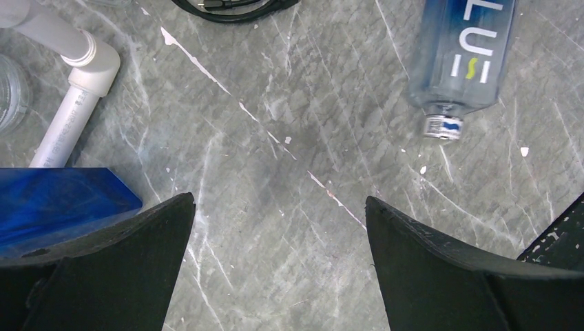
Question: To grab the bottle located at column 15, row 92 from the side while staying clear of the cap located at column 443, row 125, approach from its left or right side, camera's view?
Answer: left

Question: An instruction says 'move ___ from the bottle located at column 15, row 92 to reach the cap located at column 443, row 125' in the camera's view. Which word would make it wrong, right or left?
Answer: left

